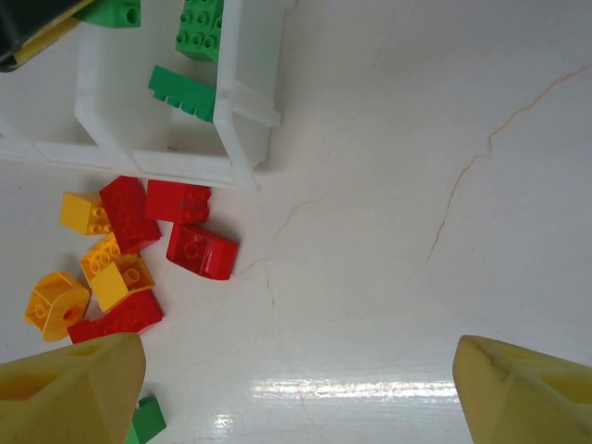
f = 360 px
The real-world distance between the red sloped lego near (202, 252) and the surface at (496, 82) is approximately 9.4 inches.
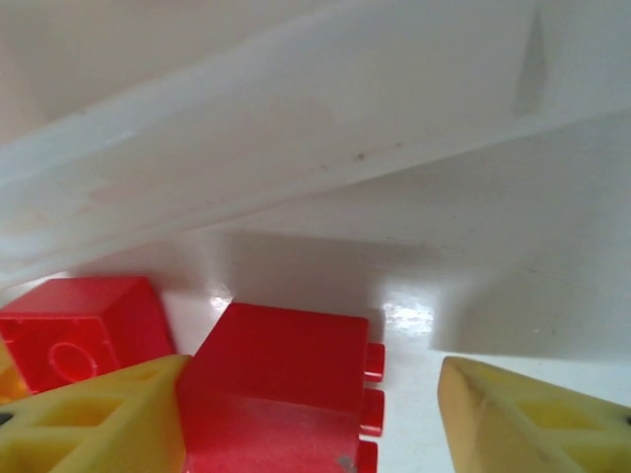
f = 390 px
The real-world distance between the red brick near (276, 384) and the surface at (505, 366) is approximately 2.4 inches.
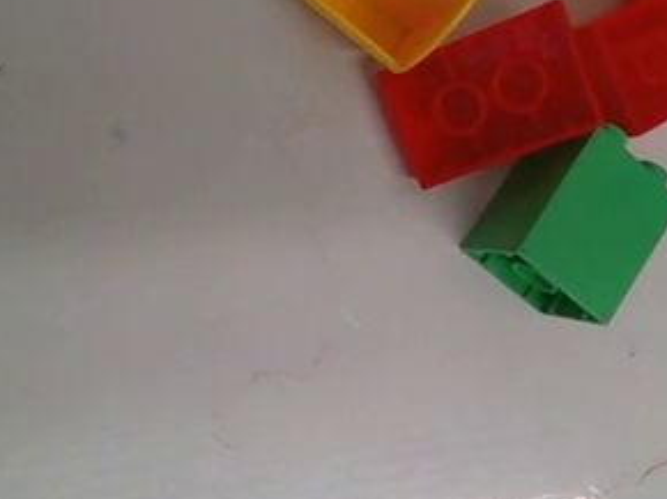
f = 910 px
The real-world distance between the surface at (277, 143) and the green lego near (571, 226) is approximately 2.9 inches.
